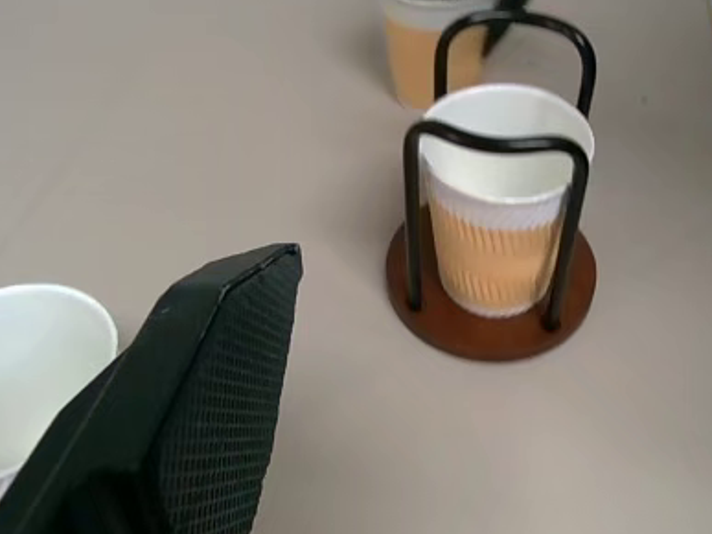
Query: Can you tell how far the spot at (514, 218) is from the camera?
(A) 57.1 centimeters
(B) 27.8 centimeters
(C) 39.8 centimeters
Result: B
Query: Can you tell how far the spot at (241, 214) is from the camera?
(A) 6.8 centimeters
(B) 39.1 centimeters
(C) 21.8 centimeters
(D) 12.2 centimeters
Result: B
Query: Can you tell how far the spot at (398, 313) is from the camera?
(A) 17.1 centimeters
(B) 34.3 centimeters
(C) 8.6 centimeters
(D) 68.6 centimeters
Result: B
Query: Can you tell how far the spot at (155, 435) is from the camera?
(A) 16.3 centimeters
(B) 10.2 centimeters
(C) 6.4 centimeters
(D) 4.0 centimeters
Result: C
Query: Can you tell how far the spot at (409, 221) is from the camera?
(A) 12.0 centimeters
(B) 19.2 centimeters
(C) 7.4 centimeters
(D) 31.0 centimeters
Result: D
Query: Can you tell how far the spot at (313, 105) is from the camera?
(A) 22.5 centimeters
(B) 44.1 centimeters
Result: B
